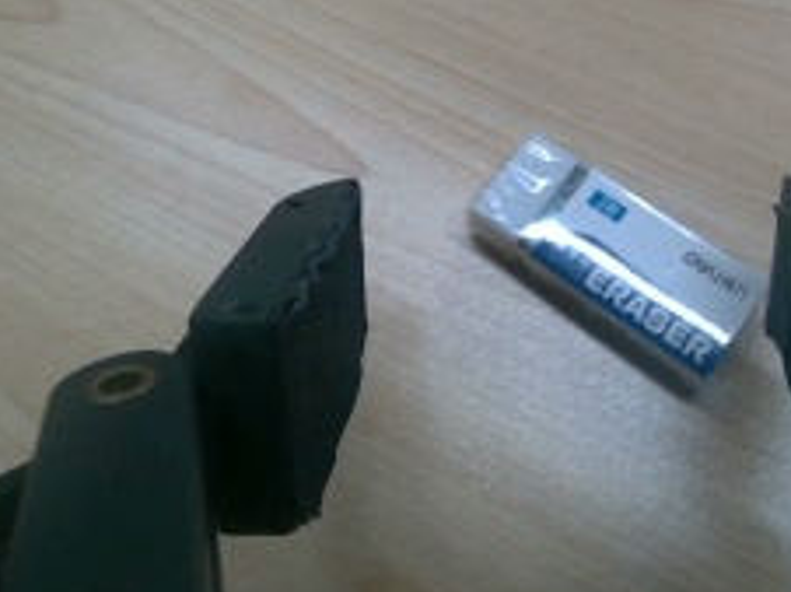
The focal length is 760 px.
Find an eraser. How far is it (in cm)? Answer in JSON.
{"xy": [645, 274], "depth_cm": 11.1}
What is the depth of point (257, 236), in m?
0.082
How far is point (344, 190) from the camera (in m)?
0.093
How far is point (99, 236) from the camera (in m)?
0.128
